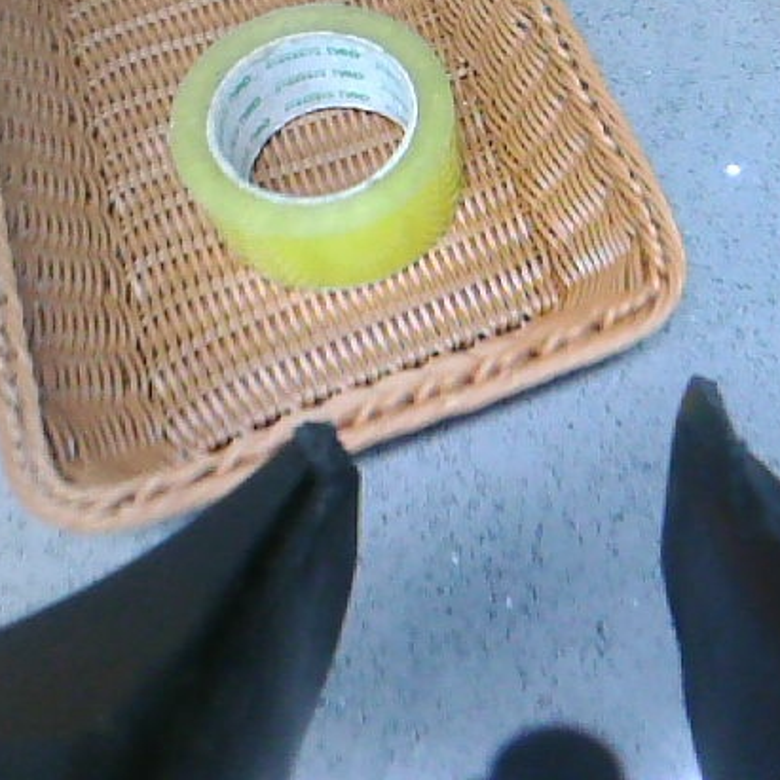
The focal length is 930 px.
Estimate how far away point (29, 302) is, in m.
0.34
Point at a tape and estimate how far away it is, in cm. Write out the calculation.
Location: (302, 59)
Edges: (289, 8), (344, 285)
Size in the image = sqrt((344 - 289)^2 + (285 - 8)^2) = 282 px
Actual size: about 11.6 cm
Depth = focal length * actual size / size in the image = 930 * 11.6 / 282 = 38.3 cm
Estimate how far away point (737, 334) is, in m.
0.39
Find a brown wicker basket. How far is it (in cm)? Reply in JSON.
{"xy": [154, 367], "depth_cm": 37.4}
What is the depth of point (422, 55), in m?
0.37
